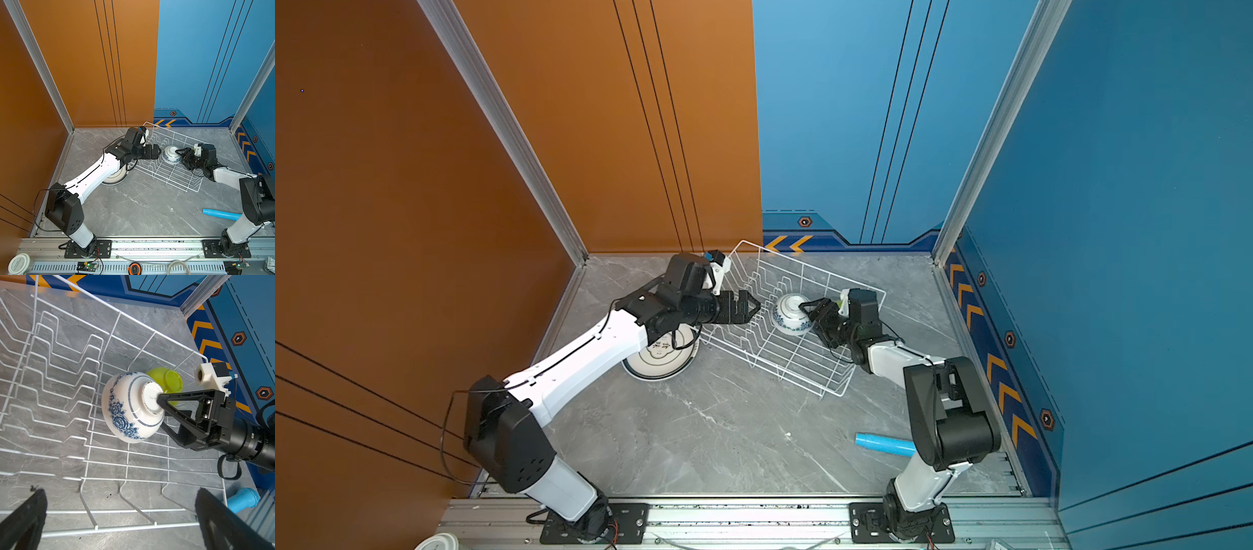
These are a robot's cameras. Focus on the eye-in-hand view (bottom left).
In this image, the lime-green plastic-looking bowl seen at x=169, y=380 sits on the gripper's right.
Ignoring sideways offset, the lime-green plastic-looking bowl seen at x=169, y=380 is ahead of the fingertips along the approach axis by 27.7 cm.
